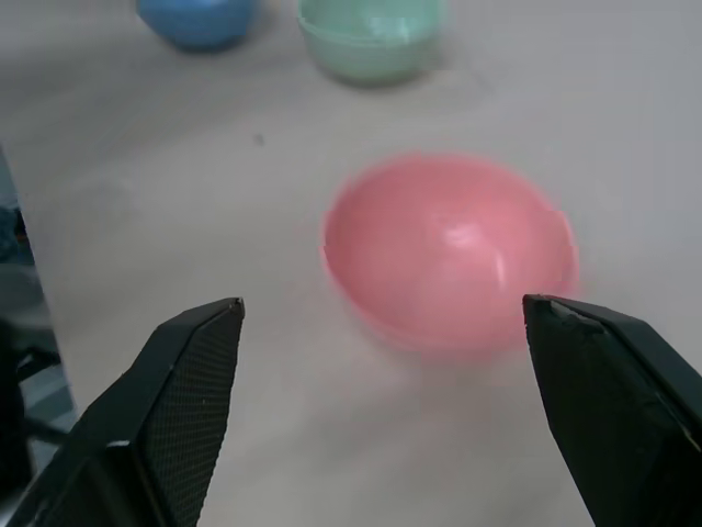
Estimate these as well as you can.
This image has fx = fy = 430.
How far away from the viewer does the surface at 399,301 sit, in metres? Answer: ~0.261 m
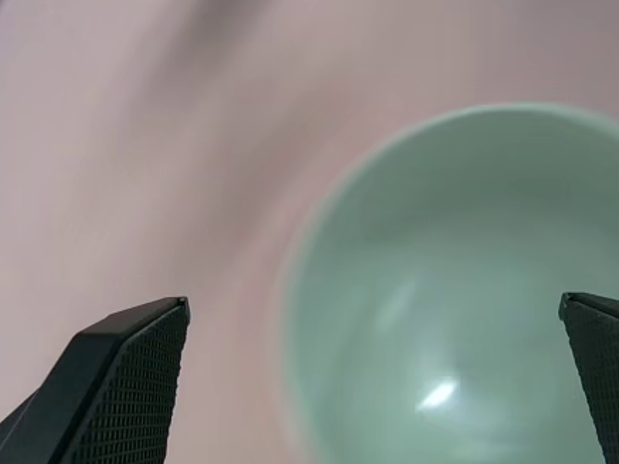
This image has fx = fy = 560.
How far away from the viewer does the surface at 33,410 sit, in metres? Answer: ~0.064 m
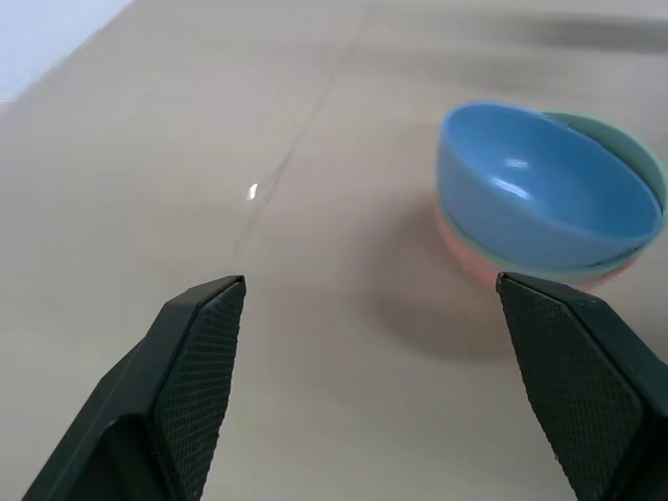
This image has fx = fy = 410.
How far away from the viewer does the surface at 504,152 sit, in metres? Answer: ~0.299 m
